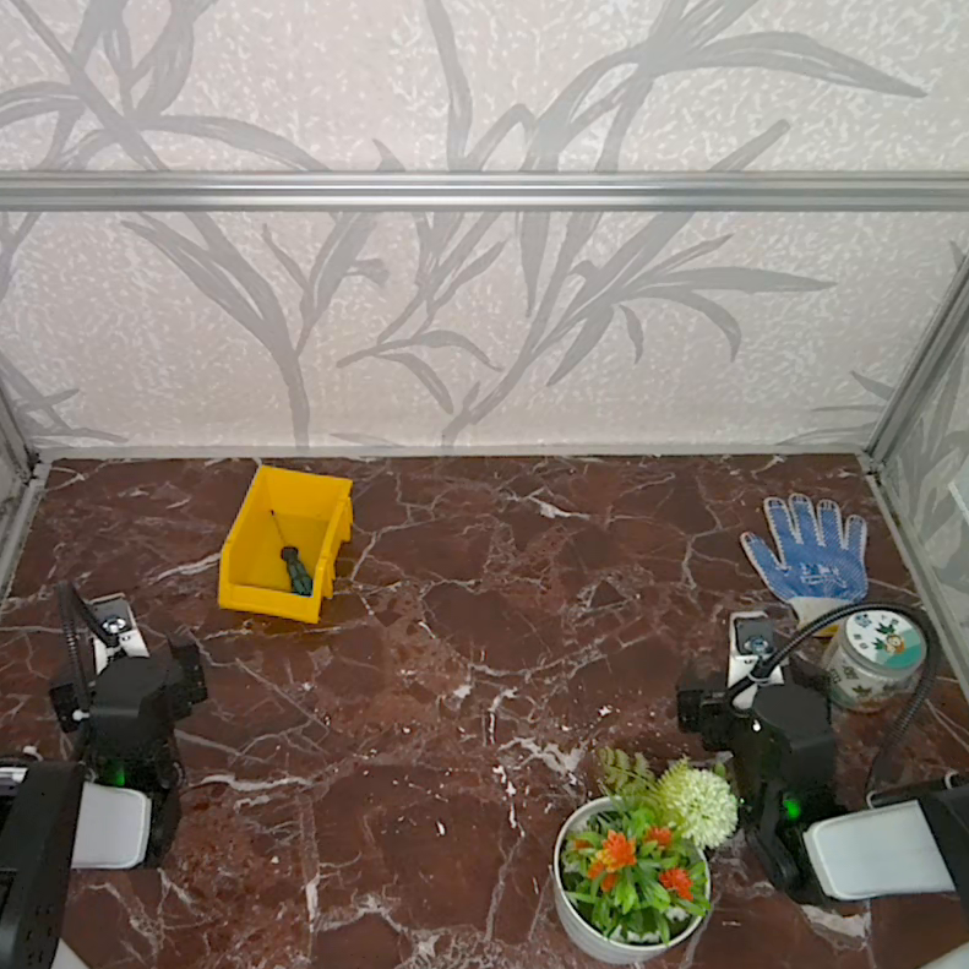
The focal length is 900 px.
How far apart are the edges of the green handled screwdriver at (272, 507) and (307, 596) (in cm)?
15.2
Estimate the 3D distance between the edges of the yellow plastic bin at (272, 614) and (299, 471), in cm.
18.4
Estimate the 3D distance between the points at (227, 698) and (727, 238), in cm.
77.3
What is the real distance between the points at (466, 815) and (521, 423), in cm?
55.8
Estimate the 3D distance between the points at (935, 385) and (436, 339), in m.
0.638
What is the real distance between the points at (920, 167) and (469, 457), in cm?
61.6
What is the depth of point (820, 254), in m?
1.056
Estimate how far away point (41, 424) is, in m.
1.234
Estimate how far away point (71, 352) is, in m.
1.144
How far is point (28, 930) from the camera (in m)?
0.457
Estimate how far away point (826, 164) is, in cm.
96.9
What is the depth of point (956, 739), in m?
0.971
